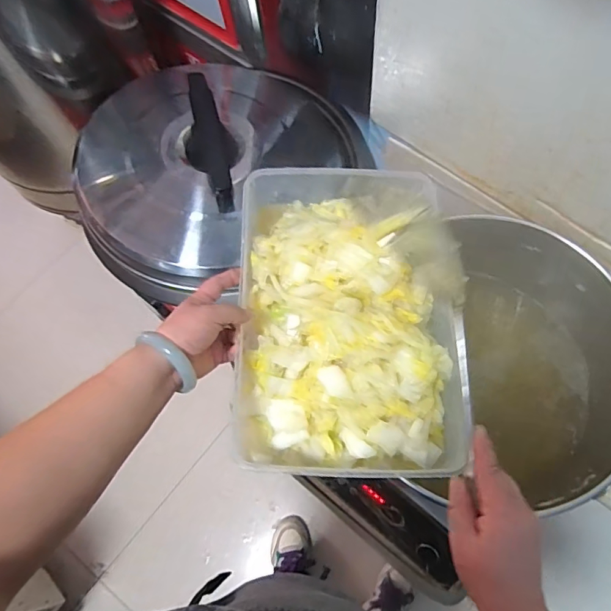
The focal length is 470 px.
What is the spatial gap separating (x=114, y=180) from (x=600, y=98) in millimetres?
772

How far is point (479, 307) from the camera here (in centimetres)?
77.8

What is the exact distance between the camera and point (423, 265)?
39.9cm

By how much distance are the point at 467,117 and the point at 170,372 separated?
1.727 ft

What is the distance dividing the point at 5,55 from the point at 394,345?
2.594ft

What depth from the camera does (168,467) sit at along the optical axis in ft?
4.521

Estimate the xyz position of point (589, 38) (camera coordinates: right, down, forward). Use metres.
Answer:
(0.306, -0.286, 0.487)

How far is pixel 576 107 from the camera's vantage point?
547 mm

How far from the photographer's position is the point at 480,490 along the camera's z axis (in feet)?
1.220

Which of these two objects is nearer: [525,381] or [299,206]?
[299,206]

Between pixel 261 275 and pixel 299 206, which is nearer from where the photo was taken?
pixel 261 275

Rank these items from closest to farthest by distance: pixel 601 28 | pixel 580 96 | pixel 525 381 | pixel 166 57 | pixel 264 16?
pixel 601 28 → pixel 580 96 → pixel 525 381 → pixel 264 16 → pixel 166 57

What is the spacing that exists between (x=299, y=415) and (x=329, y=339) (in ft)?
0.297

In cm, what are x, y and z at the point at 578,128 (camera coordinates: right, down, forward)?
(34.1, -21.9, 56.0)

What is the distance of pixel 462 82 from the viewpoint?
2.024ft

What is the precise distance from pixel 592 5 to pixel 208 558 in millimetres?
1415

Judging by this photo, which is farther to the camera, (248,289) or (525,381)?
(525,381)

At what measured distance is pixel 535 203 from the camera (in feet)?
2.223

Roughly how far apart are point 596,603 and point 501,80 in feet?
4.257

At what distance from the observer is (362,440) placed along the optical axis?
496 millimetres

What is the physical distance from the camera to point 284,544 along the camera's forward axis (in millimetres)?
1212

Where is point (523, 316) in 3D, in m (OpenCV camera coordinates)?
(0.369, 0.019, 0.757)

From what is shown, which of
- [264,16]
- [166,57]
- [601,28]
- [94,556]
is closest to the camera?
[601,28]
